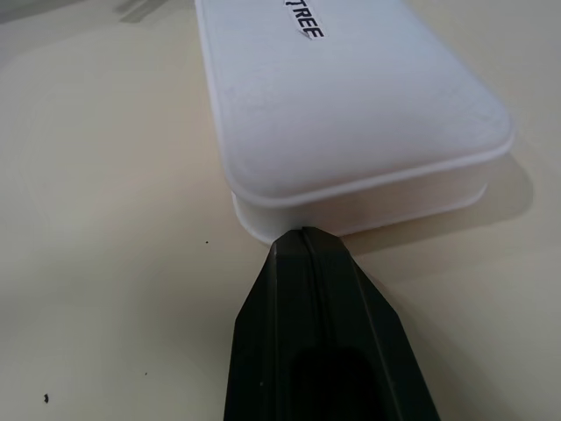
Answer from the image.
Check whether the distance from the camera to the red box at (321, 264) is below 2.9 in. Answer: Not found.
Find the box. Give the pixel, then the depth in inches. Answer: (351, 96), 3.7 in
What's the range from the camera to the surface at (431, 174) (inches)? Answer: 3.3 in.
